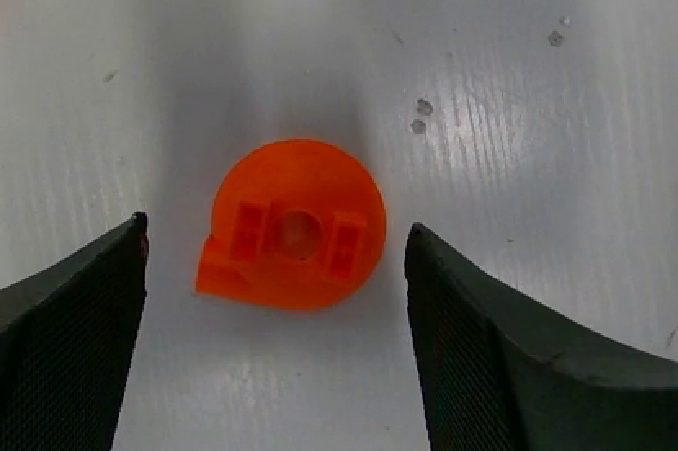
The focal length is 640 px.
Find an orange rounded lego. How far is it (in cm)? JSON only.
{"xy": [296, 239], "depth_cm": 16.5}
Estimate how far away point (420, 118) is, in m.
0.171
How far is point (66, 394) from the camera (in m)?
0.100
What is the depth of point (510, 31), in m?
0.168
